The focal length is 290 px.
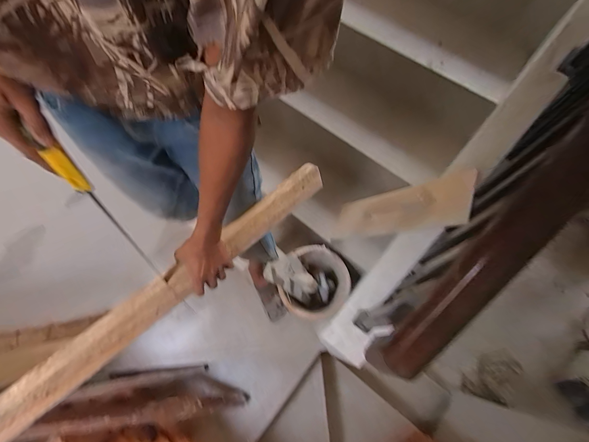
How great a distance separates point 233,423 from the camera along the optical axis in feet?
4.30

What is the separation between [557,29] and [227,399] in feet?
5.77

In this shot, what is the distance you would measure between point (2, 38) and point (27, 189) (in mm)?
815

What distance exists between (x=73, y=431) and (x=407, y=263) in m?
1.12

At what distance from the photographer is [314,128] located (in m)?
1.10

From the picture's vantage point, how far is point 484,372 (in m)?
2.00

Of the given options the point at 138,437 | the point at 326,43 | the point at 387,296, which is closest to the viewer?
the point at 326,43

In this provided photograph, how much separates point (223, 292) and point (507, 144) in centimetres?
119.9

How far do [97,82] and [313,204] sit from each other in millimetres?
863

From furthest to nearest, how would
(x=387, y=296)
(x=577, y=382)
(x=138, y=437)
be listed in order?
(x=577, y=382) → (x=138, y=437) → (x=387, y=296)

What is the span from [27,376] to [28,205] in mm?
597

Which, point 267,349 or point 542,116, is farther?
point 267,349

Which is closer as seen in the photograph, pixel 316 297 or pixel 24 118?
pixel 24 118

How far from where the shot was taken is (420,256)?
800 mm

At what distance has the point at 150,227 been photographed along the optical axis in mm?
1096

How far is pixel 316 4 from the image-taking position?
238mm

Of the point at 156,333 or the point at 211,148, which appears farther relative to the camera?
the point at 156,333

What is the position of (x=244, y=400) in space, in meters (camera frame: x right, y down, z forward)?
(-0.229, 0.827, 1.342)

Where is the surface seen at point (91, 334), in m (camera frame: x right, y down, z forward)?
(-0.357, 0.200, 0.515)

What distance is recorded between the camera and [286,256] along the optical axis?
3.469 ft

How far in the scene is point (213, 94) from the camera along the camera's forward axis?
31.1cm

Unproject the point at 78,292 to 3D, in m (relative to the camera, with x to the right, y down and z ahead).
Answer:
(-0.690, 0.228, 0.935)

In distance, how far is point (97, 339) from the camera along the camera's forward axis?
516 millimetres
